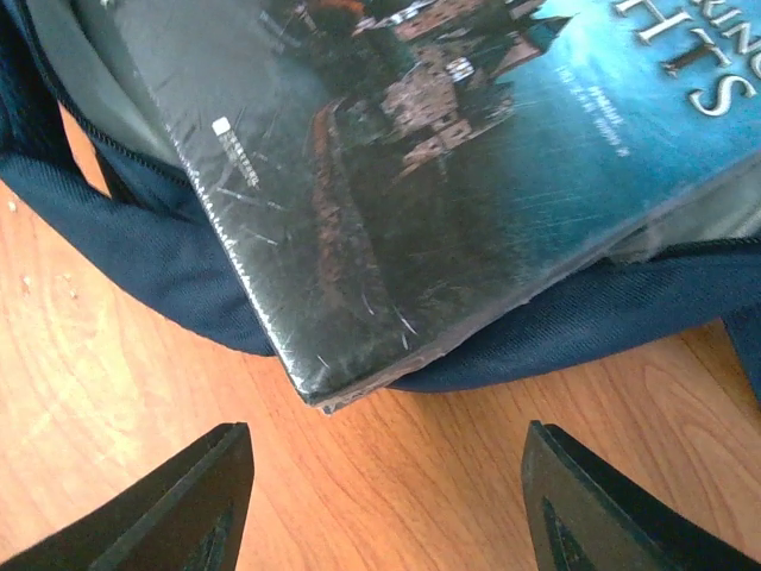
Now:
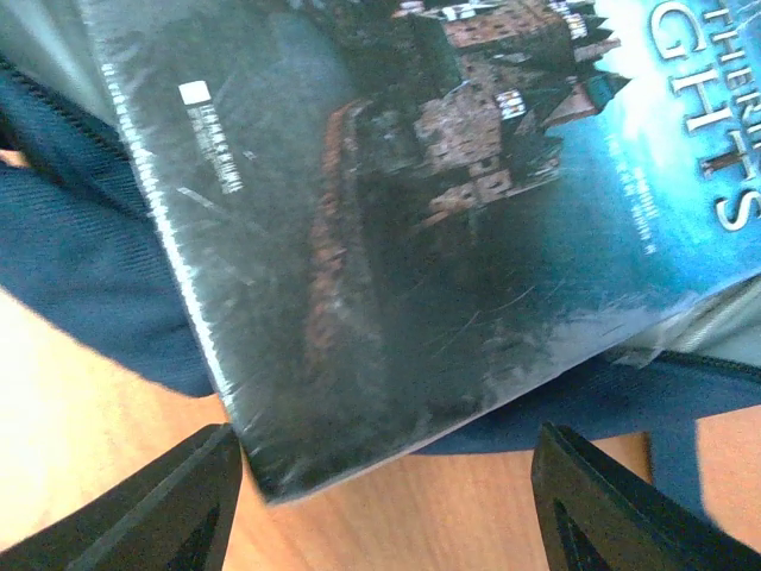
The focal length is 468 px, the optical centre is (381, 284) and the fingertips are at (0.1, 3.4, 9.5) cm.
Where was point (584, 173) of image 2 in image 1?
[539, 103]
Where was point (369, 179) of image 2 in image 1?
[351, 152]
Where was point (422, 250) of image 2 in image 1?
[402, 195]
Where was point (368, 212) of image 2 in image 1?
[353, 176]
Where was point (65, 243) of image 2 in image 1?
[161, 250]
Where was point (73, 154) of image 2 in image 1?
[162, 194]
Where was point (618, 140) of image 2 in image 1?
[569, 69]
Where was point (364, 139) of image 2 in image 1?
[343, 126]
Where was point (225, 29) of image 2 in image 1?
[235, 81]
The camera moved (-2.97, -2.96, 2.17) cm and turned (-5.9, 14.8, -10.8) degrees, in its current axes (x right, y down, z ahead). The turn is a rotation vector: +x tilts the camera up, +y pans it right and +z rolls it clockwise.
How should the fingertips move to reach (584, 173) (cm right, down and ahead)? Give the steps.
In image 1: (539, 103)
Lens distortion: small
Corrected for the turn = (539, 103) rotated by (5.9, -14.8, 10.8) degrees = (451, 80)
Disparity in x = 451 - 584 = -133 px
Pixels from centre = 451 - 381 = 70 px
Depth = (focal length · move right - pixels from centre · move ahead) / disparity = (468 · (-2.97) - 70 · 2.17) / (-133) = (-1389.96 - 151.9) / (-133) = -1541.86 / (-133) = 11.6 cm
Right of the camera = (x - centre x) · depth / focal length = (584 - 381) · 11.6 / 468 = 5.0 cm
Down from the camera = (y - centre y) · depth / focal length = (173 - 284) · 11.6 / 468 = -2.8 cm
Offset = (right, down, depth) - fingertips = (5.0, -2.8, 11.6) - (0.1, 3.4, 9.5) = (4.9, -6.2, 2.1) cm
Is that point where the fingertips would close? no
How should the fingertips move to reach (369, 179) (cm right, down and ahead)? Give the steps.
In image 1: (351, 152)
Lens distortion: small
Corrected for the turn = (351, 152) rotated by (5.9, -14.8, 10.8) degrees = (255, 75)
Disparity in x = 255 - 369 = -114 px
Pixels from centre = 255 - 381 = -126 px
Depth = (focal length · move right - pixels from centre · move ahead) / disparity = (468 · (-2.97) - (-126) · 2.17) / (-114) = (-1389.96 - (-273.42)) / (-114) = -1116.54 / (-114) = 9.8 cm
Right of the camera = (x - centre x) · depth / focal length = (369 - 381) · 9.8 / 468 = -0.3 cm
Down from the camera = (y - centre y) · depth / focal length = (179 - 284) · 9.8 / 468 = -2.2 cm
Offset = (right, down, depth) - fingertips = (-0.3, -2.2, 9.8) - (0.1, 3.4, 9.5) = (-0.4, -5.6, 0.3) cm
Is that point where the fingertips would close? no
